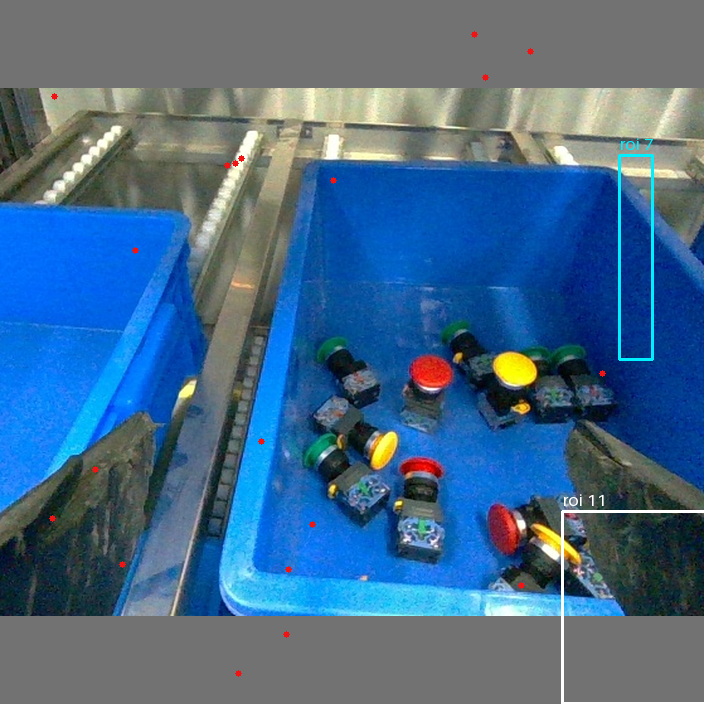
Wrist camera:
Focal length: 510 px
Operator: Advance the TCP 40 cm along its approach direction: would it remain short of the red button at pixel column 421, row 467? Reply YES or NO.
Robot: NO
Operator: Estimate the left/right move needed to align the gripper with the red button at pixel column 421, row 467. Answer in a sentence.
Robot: My estimate is 9.1 cm to the right.
